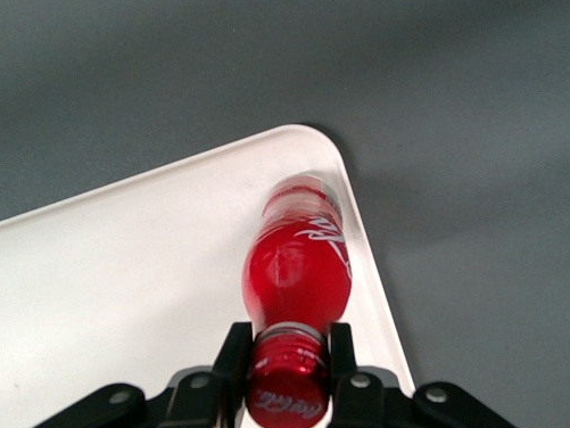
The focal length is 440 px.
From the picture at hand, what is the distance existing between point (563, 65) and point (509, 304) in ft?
0.561

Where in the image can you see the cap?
[287, 388]

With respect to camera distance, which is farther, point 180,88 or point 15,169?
point 15,169

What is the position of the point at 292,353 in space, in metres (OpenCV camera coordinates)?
(0.003, 0.043, 0.136)

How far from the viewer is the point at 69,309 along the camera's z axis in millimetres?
348

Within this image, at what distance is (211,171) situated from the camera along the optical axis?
312 millimetres

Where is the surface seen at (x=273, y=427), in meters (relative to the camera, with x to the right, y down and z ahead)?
(-0.003, 0.065, 0.137)

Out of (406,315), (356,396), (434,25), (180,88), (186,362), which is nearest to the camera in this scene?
(356,396)

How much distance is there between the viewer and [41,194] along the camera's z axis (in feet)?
1.079

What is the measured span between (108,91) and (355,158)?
17.7 cm

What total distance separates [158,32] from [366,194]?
0.179 metres

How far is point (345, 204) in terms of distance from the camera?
30.6 cm

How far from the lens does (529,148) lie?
28.7 centimetres

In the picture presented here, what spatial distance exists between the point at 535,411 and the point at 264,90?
1.041 ft

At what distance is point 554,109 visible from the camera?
28.0cm

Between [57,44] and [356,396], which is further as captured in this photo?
[57,44]

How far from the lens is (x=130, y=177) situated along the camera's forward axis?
0.319 m

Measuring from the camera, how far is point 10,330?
357 mm
